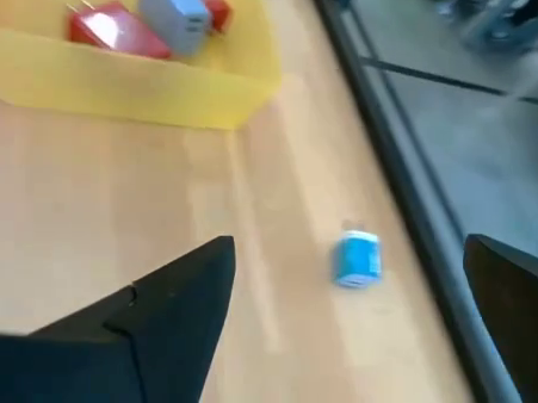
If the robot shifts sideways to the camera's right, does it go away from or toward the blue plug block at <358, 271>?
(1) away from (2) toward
(2)

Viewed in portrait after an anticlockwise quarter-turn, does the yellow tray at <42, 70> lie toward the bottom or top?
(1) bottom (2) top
(1)

